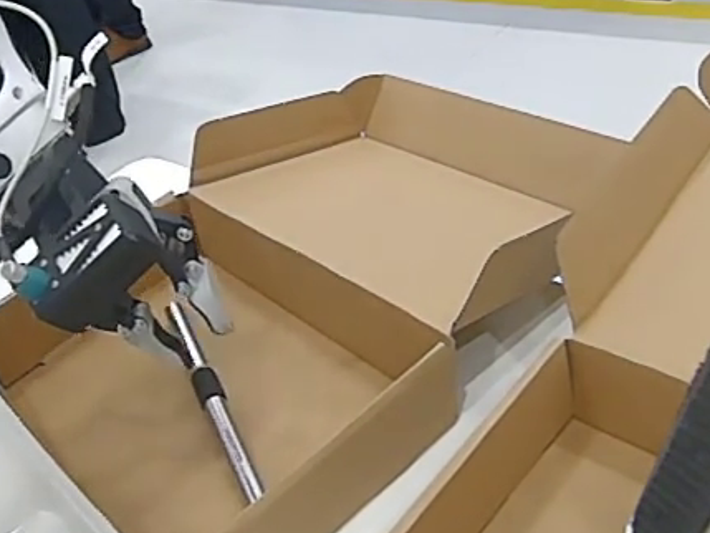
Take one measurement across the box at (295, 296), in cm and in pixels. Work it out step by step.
Physical size ≈ 41.4 cm
Endpoints: (83, 490), (502, 109)
Size in the image = √((502 − 83)² + (490 − 109)²) = 566 px
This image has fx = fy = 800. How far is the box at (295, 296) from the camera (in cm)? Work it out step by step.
Distance = focal length × physical size ÷ size in the image = 800 × 41.4 ÷ 566 = 58.5 cm
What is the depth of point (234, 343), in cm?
59.1
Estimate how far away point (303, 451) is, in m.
0.505
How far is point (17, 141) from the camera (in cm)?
45.8
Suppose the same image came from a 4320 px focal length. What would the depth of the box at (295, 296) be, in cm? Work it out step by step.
Distance = focal length × physical size ÷ size in the image = 4320 × 41.4 ÷ 566 = 316.0 cm
